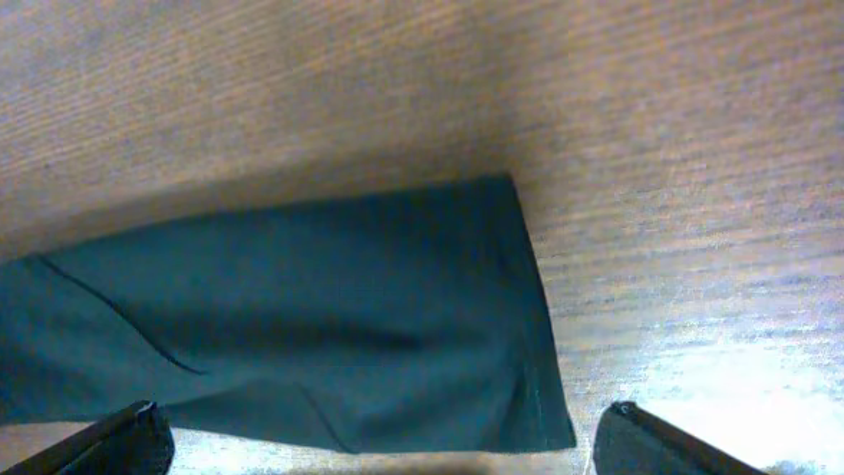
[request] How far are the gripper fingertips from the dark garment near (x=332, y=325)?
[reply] around 2.8 inches
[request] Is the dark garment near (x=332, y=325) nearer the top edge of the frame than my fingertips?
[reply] yes
